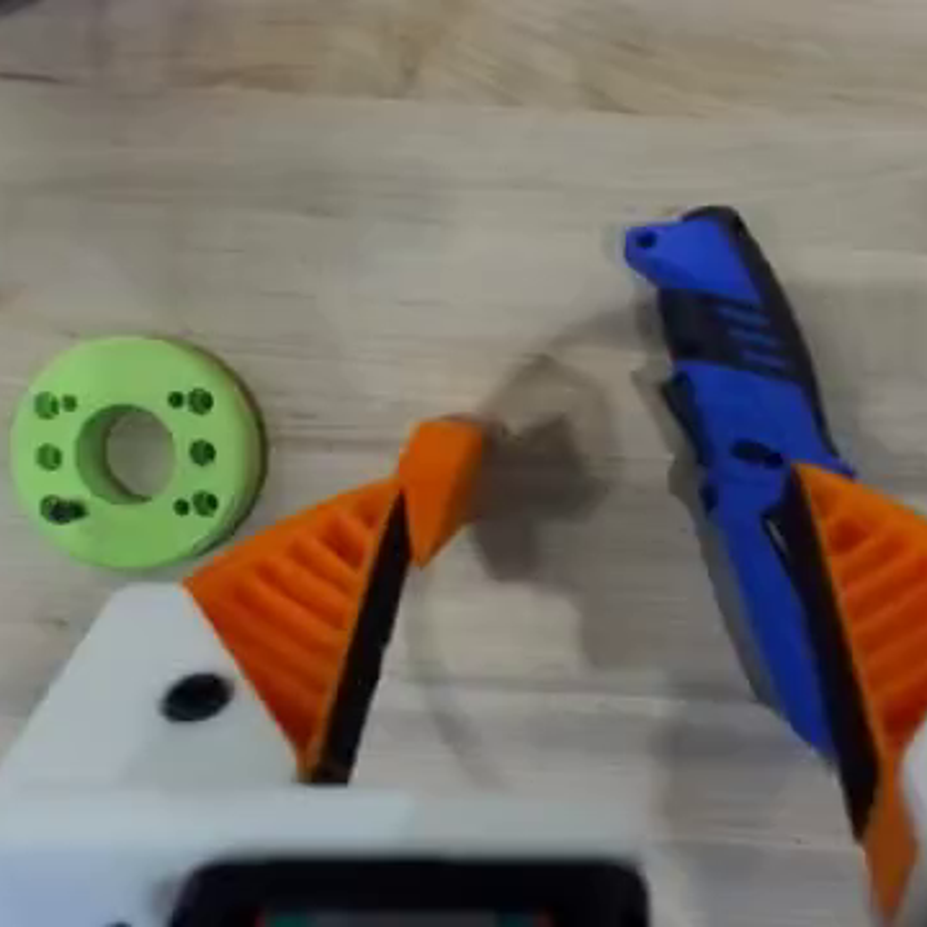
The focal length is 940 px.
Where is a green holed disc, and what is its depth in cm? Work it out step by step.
Position in the image: (119, 529)
Opposite edges: (11, 453), (261, 453)
Size in the image = 261 − 11 = 250 px
Actual size ≈ 9.2 cm
Distance = focal length × actual size / size in the image = 940 × 9.2 / 250 = 34.6 cm
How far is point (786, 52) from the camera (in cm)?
36.0
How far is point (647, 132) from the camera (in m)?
0.36
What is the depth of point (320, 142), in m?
0.36
